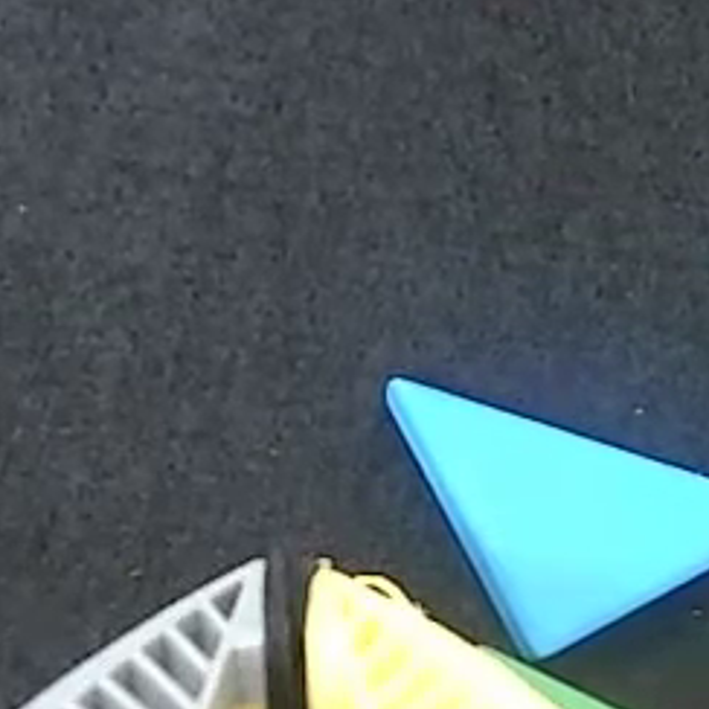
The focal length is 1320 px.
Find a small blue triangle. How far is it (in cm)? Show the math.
Position in the image: (579, 530)
Edge pixels: (528, 654), (597, 441)
Size in pixels = √((597 − 528)² + (654 − 441)²) = 224 px
Real size ≈ 2.5 cm
Distance = focal length × real size / size in pixels = 1320 × 2.5 / 224 = 14.7 cm
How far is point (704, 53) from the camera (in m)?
0.16
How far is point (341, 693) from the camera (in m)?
0.12
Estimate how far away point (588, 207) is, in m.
0.16
